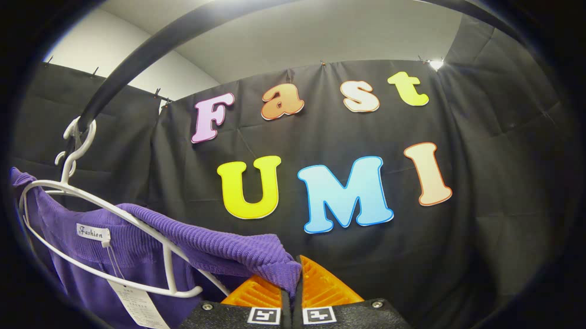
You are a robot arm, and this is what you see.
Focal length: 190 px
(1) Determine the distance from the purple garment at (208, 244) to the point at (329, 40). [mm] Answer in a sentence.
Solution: Going straight from the purple garment at (208, 244) to the point at (329, 40) covers 3026 mm.
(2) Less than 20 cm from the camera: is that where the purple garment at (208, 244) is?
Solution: Yep.
